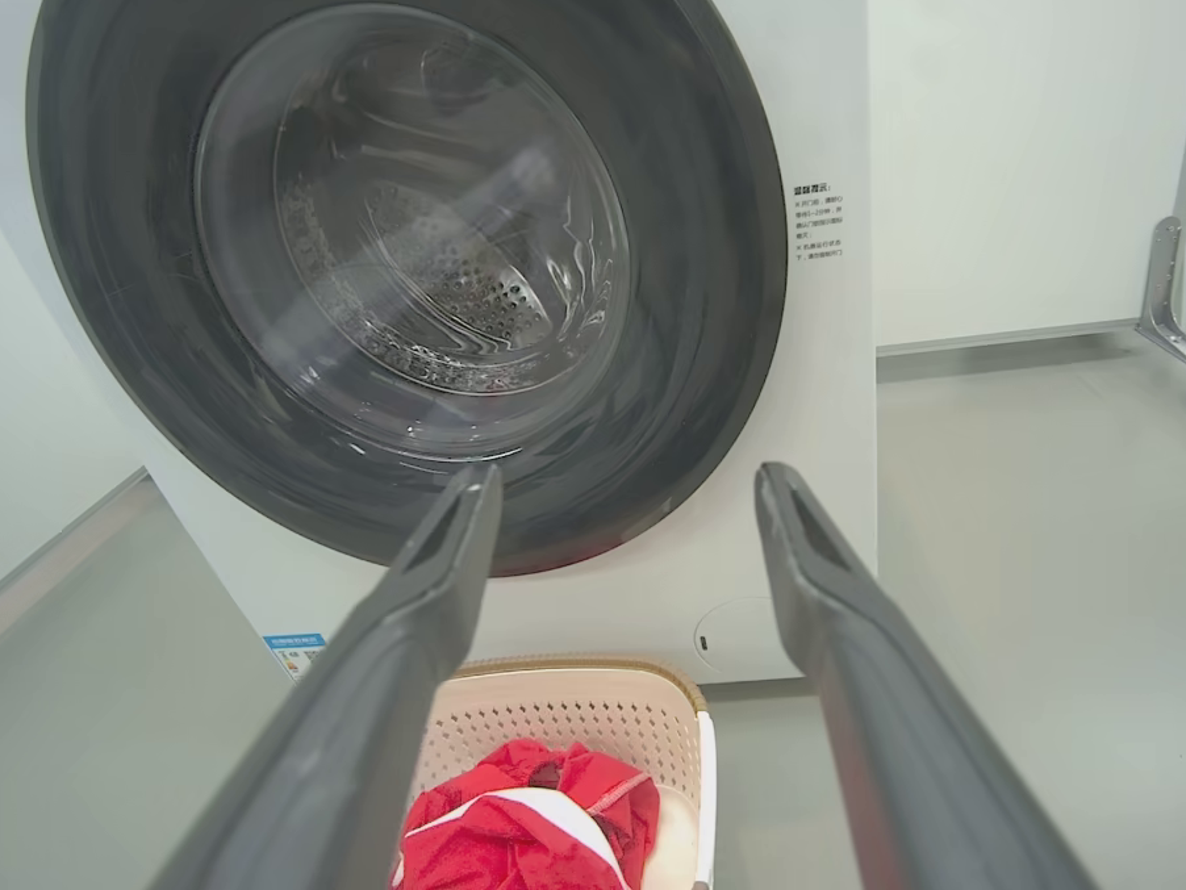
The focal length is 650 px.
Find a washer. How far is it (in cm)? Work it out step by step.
Location: (425, 195)
Opposite edges: (53, 312), (869, 312)
Span in the image = 869 - 53 = 816 px
True span ≈ 62.1 cm
Distance = focal length × true span / span in the image = 650 × 62.1 / 816 = 49.5 cm
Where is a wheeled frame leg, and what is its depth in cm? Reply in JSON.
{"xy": [1156, 326], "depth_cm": 102.0}
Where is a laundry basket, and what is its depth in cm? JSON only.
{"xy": [618, 707], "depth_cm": 54.4}
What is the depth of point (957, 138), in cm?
92.2
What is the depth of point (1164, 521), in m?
0.775
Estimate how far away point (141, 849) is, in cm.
67.0
